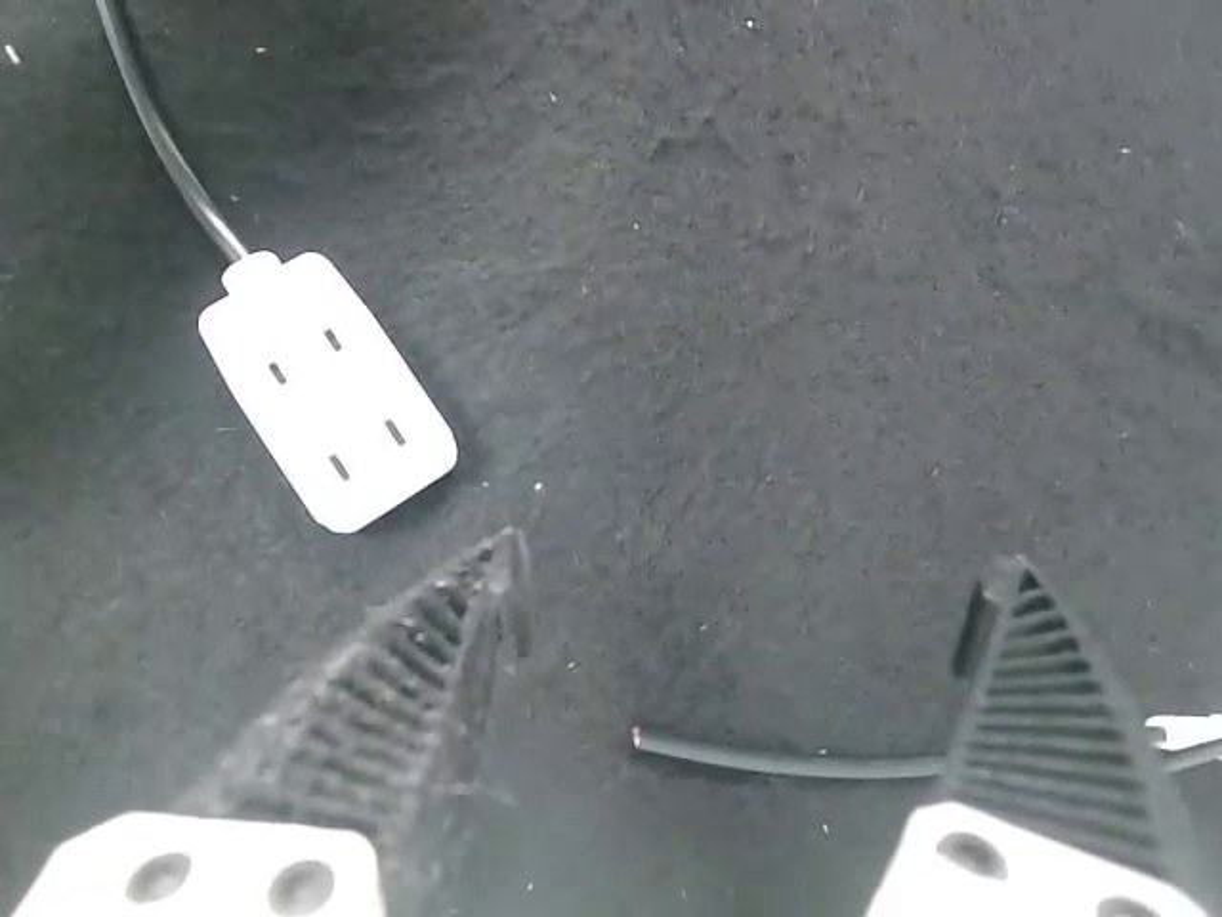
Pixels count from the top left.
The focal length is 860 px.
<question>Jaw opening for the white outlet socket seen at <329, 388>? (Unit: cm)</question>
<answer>I'd say 3.1 cm.</answer>
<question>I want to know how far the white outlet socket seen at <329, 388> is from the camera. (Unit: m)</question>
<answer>Around 0.169 m.</answer>
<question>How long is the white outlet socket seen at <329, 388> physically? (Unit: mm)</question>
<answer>My estimate is 58 mm.</answer>
